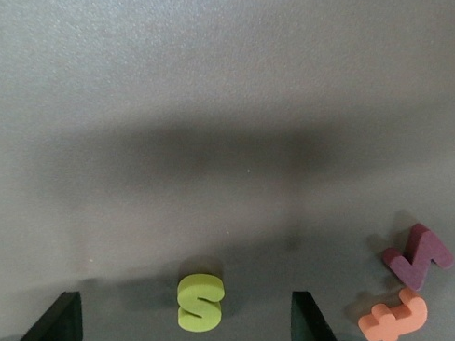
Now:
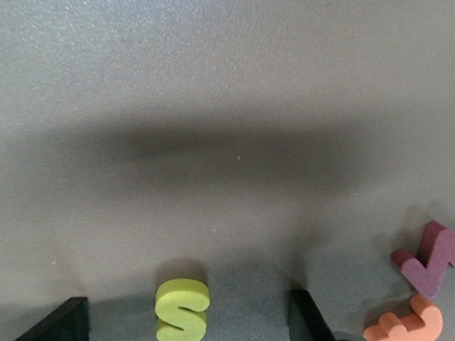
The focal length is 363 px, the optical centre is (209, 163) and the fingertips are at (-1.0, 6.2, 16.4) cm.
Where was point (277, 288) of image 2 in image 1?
[282, 282]
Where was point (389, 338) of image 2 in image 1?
[380, 325]
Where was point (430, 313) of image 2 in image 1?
[416, 303]
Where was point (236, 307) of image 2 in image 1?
[247, 298]
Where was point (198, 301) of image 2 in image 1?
[214, 293]
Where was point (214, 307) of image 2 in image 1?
[228, 298]
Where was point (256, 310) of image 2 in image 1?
[264, 301]
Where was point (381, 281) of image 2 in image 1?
[373, 276]
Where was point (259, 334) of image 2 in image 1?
[267, 323]
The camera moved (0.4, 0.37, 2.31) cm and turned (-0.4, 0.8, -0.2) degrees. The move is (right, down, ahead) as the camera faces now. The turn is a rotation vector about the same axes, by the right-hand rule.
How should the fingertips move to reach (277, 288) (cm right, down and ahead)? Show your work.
In image 1: (282, 282)
Lens distortion: small, but there's too little parallax to triangulate reliably
Depth ≈ 14.5 cm
Right of the camera = (x − centre x) × depth / focal length = (277 − 209) × 14.5 / 363 = 2.7 cm
Down from the camera = (y − centre y) × depth / focal length = (288 − 163) × 14.5 / 363 = 5.0 cm
From the fingertips = (right, down, depth) − fingertips = (2.7, 5.0, 14.5) − (-1.0, 6.2, 16.4) = (3.7, -1.2, -1.9) cm
Between the fingers? maybe
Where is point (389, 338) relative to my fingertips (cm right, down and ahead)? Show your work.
In image 1: (380, 325)
Lens distortion: small
Without the rotation = (380, 325) rotated by (0.4, -0.8, 0.2) degrees = (373, 322)
Shift in x = 373 − 389 = -16 px
Pixels from centre = 373 − 209 = 164 px
Depth = (focal length × move right − pixels from centre × move ahead) / shift = (363 × 0.4 − 164 × 2.31) / (-16) = (145.2 − 378.84) / (-16) = -233.64 / (-16) = 14.6 cm
Right of the camera ≈ 7.3 cm
Down from the camera ≈ 7.2 cm
From the fingertips = (right, down, depth) − fingertips = (7.3, 7.2, 14.6) − (-1.0, 6.2, 16.4) = (8.3, 1.0, -1.8) cm
Between the fingers? no
